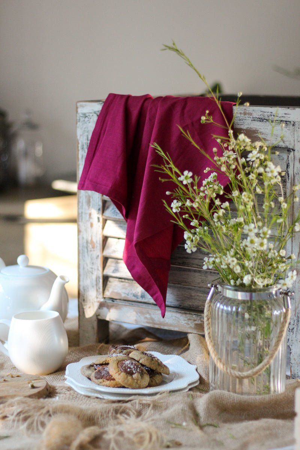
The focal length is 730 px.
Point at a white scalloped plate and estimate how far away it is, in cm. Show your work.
Pixel: (116, 395)
Endpoints: (65, 383), (197, 385)
Span in pixels = √((197 − 65)² + (385 − 383)²) = 132 px
Real span ≈ 19.7 cm
Depth = focal length × real span ÷ span in pixels = 730 × 19.7 ÷ 132 = 108.9 cm
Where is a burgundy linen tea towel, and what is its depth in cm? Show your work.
Pixel: (139, 176)
Endpoints: (157, 97), (162, 317)
Span in pixels = √((162 − 157)² + (317 − 97)²) = 220 px
Real span ≈ 37.2 cm
Depth = focal length × real span ÷ span in pixels = 730 × 37.2 ÷ 220 = 123.4 cm
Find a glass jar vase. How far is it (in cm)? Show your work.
Pixel: (247, 339)
Endpoints: (243, 288), (251, 393)
Span in pixels = √((251 − 243)² + (393 − 288)²) = 105 px
Real span ≈ 15.6 cm
Depth = focal length × real span ÷ span in pixels = 730 × 15.6 ÷ 105 = 108.5 cm
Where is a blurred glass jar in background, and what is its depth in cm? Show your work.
Pixel: (27, 152)
Endpoints: (26, 111), (29, 186)
Span in pixels = √((29 − 26)² + (186 − 111)²) = 75 px
Real span ≈ 25.4 cm
Depth = focal length × real span ÷ span in pixels = 730 × 25.4 ÷ 75 = 247.2 cm
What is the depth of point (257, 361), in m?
1.072
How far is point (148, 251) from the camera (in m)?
1.218
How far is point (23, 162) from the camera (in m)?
2.478
